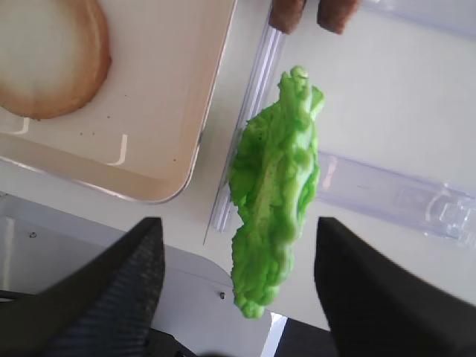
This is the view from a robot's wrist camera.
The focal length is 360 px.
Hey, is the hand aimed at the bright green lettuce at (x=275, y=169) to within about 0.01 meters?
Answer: No
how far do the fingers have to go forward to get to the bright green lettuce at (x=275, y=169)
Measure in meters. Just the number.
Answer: 0.025
